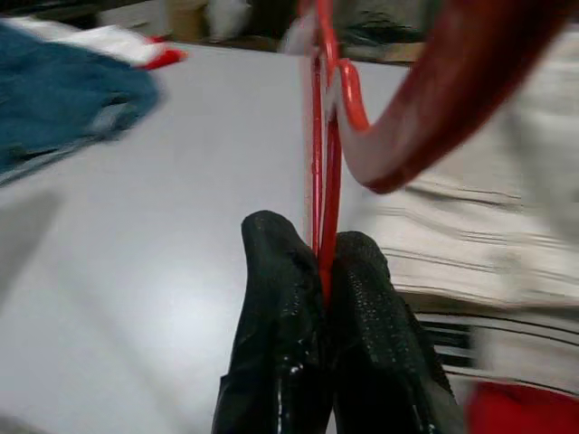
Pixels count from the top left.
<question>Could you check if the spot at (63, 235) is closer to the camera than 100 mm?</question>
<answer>no</answer>
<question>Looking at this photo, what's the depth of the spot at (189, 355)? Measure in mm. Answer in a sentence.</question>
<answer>I'd estimate 209 mm.</answer>
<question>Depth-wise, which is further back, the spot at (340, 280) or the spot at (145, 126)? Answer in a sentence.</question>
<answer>The spot at (145, 126) is further away.</answer>
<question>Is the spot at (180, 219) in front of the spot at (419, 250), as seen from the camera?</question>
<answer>no</answer>
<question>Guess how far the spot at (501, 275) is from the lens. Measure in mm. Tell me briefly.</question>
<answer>Approximately 203 mm.</answer>
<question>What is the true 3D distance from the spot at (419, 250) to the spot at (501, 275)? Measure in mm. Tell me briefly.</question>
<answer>Looks like 45 mm.</answer>
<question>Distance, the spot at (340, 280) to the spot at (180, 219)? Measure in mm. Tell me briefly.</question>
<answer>Best guess: 254 mm.</answer>
